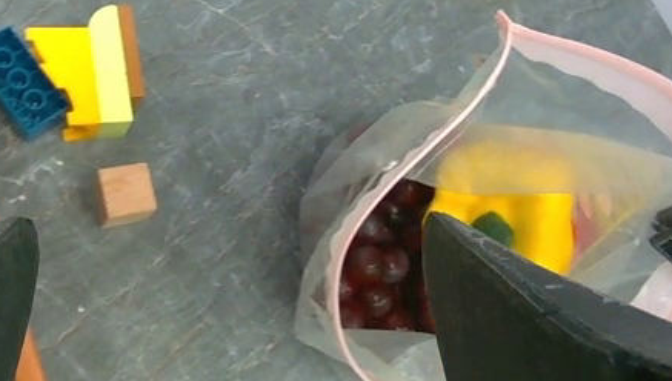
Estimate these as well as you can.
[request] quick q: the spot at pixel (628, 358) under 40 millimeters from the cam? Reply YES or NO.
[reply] NO
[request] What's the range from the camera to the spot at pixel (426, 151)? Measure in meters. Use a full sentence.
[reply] Along the camera's viewing axis, the spot at pixel (426, 151) is 0.247 meters out.
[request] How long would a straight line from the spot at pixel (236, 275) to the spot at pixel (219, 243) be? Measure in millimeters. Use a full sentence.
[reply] The spot at pixel (236, 275) and the spot at pixel (219, 243) are 23 millimeters apart.
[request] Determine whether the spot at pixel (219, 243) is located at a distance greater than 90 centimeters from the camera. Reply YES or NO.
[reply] NO
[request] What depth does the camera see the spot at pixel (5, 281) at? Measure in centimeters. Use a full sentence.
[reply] The camera sees the spot at pixel (5, 281) at a depth of 12.0 centimeters.
